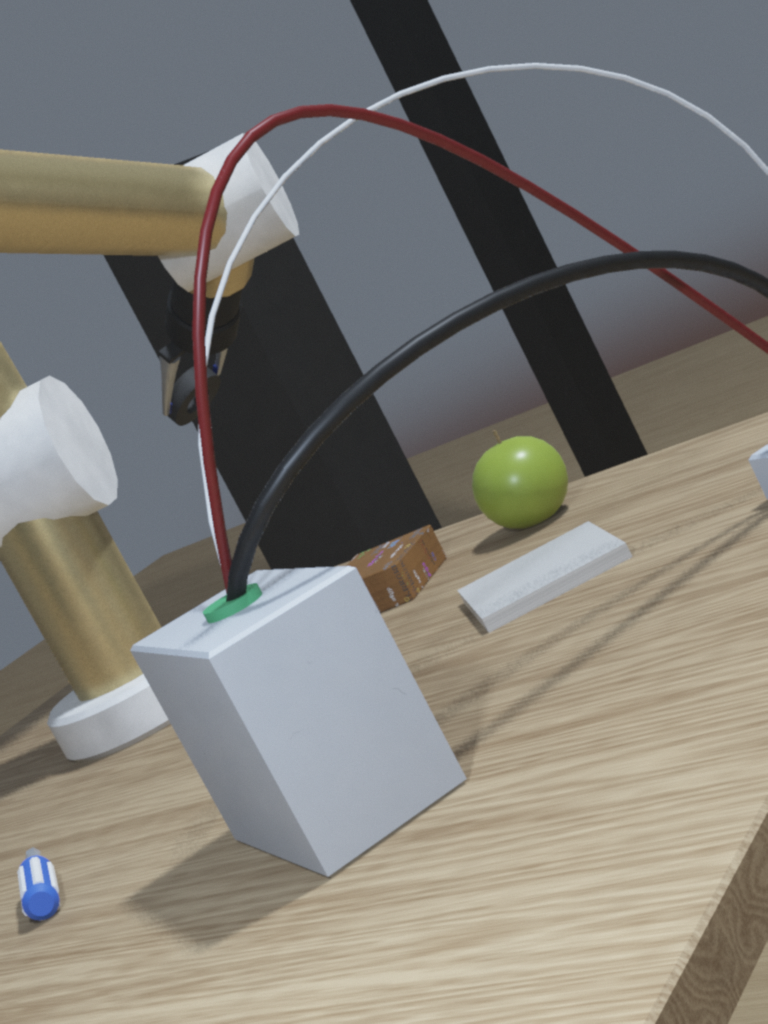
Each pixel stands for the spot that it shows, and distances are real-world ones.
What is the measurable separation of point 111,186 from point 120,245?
51 mm

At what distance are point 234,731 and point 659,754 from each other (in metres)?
0.182

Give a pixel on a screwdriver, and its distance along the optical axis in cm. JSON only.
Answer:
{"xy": [38, 886], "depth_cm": 82.8}

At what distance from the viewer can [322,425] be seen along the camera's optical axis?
2.319 feet

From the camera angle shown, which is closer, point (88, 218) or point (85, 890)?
point (85, 890)

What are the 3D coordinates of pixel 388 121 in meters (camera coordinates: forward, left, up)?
(0.761, -0.002, 0.183)

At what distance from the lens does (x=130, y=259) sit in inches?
148.99

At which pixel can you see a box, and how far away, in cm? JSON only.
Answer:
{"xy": [400, 567], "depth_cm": 110.1}

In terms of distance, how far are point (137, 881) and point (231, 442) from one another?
10.064 feet

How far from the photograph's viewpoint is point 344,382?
3900mm

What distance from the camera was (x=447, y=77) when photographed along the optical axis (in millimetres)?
876

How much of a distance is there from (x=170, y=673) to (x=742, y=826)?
29.0cm

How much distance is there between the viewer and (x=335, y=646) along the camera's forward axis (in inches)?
27.48

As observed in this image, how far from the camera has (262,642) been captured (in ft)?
2.245

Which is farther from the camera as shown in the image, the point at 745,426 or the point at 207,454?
the point at 745,426

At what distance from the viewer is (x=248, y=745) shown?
69.1cm

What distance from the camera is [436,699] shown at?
86.2cm

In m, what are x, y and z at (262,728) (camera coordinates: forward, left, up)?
(0.682, 0.051, -0.091)
